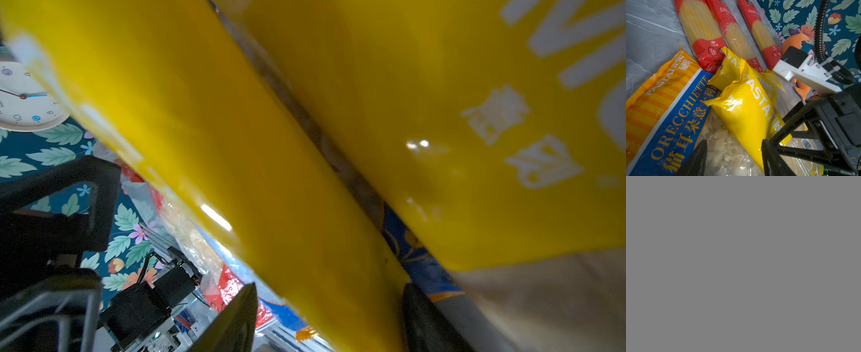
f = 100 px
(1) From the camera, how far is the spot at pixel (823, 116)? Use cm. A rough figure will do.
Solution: 11 centimetres
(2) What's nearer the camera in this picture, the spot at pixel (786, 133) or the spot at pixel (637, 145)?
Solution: the spot at pixel (637, 145)
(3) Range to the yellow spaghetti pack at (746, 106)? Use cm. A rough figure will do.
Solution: 13 centimetres
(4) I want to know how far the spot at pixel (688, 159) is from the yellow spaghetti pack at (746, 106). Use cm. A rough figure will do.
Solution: 8 centimetres
